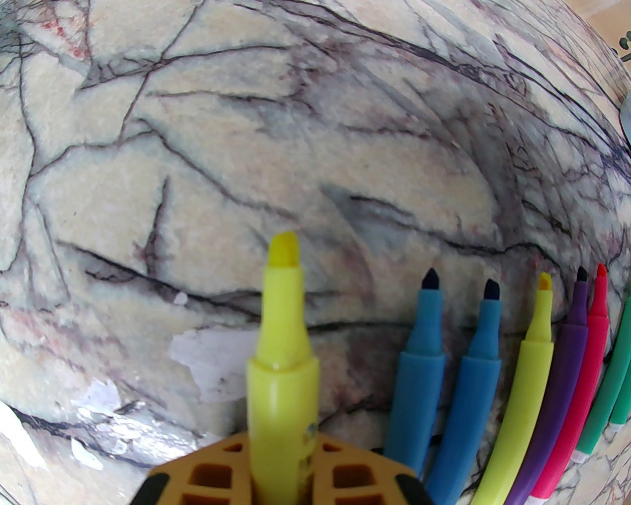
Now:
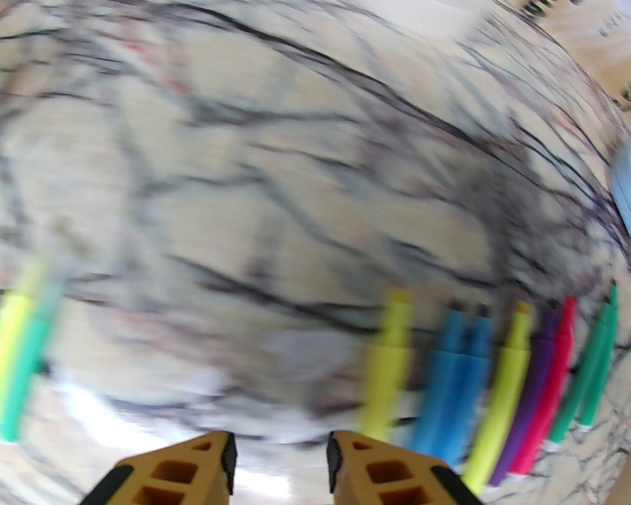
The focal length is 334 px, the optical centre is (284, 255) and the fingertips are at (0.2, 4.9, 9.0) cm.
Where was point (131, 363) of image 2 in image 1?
[33, 372]
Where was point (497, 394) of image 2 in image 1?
[516, 404]
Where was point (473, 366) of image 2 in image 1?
[484, 372]
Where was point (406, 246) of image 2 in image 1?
[367, 202]
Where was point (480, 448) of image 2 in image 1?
[496, 474]
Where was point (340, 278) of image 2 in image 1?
[264, 254]
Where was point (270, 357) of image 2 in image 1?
[173, 367]
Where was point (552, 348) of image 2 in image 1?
[586, 335]
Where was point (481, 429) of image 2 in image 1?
[496, 451]
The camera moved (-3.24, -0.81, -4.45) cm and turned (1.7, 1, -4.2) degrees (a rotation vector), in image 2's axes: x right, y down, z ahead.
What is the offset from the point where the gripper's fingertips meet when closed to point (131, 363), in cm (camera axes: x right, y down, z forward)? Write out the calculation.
In image 1: (33, 372)
Lens distortion: too large to triangulate
Depth by eye ≈ 13.4 cm
Right of the camera ≈ -7.0 cm
Down from the camera ≈ 4.9 cm
Offset = (right, down, depth) - fingertips = (-7.0, 4.9, 13.4) - (0.2, 4.9, 9.0) = (-7.2, 0.0, 4.4) cm
If I closed now, would that point be between the fingertips? no
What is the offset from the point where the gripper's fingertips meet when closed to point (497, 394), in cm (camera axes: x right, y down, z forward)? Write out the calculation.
In image 1: (516, 404)
Lens distortion: small
With the camera's turn undone = (516, 404) rotated by (-1.7, -1, 4.2) degrees = (499, 431)
Disparity in y = 431 - 394 = 37 px
Pixels from centre = 431 - 255 = 176 px
Depth = (focal length * move down - pixels from centre * move ahead) / disparity = (334 * (-0.81) - 176 * (-4.45)) / 37 = (-270.54 - (-783.2)) / 37 = 512.66 / 37 = 13.9 cm
Right of the camera ≈ 11.7 cm
Down from the camera ≈ 7.6 cm
Offset = (right, down, depth) - fingertips = (11.7, 7.6, 13.9) - (0.2, 4.9, 9.0) = (11.5, 2.7, 4.9) cm
If I closed now, would that point be between the fingertips? no
